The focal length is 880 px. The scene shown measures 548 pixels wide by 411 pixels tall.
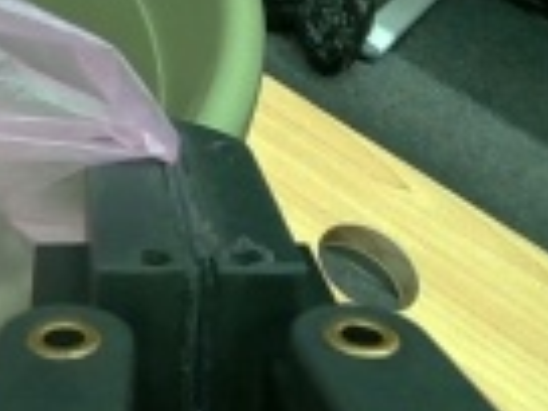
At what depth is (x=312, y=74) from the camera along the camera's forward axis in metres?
1.640

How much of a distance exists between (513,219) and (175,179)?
1.541 meters

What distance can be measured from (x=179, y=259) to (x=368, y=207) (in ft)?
1.221

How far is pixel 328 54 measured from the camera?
1613mm

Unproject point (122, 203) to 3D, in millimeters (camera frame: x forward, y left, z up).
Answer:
(92, 16, 0)

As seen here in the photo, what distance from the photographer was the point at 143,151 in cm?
11.6

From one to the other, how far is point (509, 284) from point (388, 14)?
141.7 centimetres

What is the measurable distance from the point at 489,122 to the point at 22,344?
1747 millimetres

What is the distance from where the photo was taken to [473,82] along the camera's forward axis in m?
1.830

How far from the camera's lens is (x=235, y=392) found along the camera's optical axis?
0.084 m

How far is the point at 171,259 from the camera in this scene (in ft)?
0.267

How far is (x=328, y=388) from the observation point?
0.228 ft

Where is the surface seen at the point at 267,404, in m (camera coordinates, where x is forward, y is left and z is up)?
(0.083, 0.001, -0.018)

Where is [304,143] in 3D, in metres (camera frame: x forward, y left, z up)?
(0.463, -0.014, 0.033)

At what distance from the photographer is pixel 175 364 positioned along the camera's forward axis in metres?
0.081

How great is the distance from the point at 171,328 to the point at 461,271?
1.245 feet

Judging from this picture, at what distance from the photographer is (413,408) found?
68 mm
